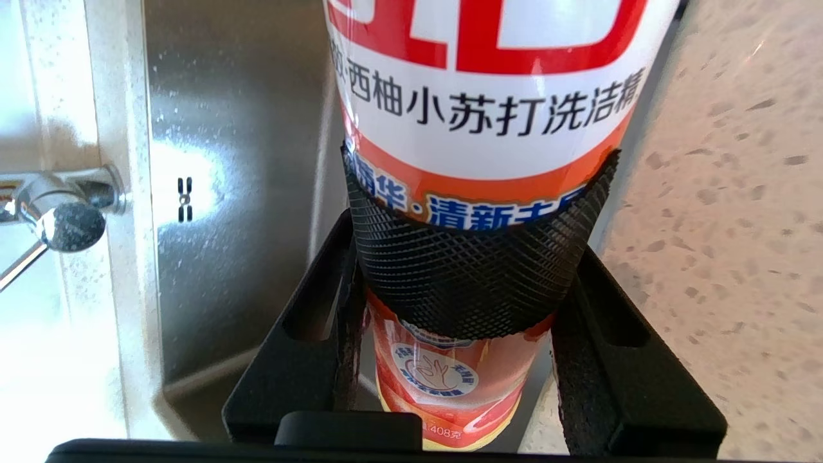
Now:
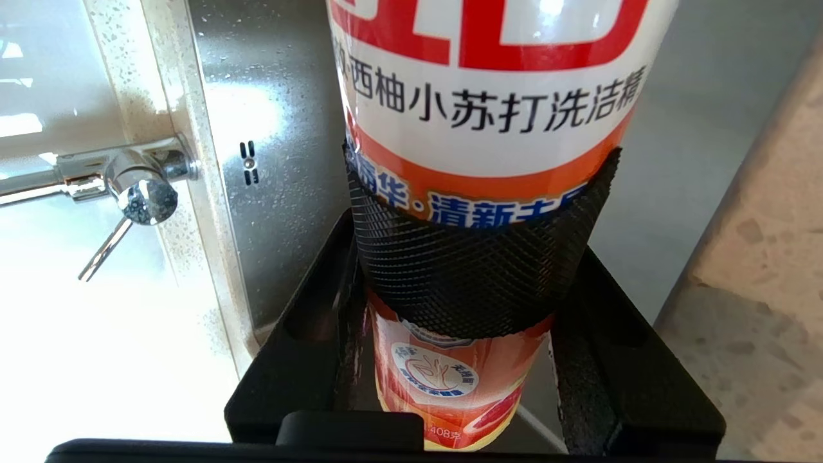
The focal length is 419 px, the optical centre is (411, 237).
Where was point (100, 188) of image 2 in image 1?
[11, 212]
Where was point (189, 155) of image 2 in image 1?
[118, 187]
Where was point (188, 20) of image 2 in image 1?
[144, 54]
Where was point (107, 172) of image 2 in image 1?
[20, 196]
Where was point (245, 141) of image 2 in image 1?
[184, 177]
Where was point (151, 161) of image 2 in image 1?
[75, 188]
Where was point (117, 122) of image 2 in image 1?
[35, 149]
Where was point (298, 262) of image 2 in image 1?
[222, 309]
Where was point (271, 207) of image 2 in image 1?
[202, 247]
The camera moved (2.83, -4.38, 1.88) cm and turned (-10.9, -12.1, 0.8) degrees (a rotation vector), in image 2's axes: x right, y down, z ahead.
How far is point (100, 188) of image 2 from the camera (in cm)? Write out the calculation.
Match in image 1: (11, 212)
Lens distortion: small
Corrected for the turn = (11, 212) rotated by (10.9, 12.1, -0.8) degrees = (145, 145)
Shift in x = 145 - 100 = 45 px
Pixels from centre = 145 - 411 = -266 px
Depth = (focal length * move right - pixels from centre * move ahead) / shift = (419 * 2.83 - (-266) * 1.88) / 45 = (1185.77 - (-500.08)) / 45 = 1685.85 / 45 = 37.5 cm
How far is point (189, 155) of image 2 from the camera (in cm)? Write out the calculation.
Match in image 1: (118, 187)
Lens distortion: small
Corrected for the turn = (118, 187) rotated by (10.9, 12.1, -0.8) degrees = (225, 117)
Shift in y = 117 - 155 = -38 px
Pixels from centre = 117 - 237 = -120 px
Depth = (focal length * move down - pixels from centre * move ahead) / shift = (419 * (-4.38) - (-120) * 1.88) / (-38) = (-1835.22 - (-225.6)) / (-38) = -1609.62 / (-38) = 42.4 cm
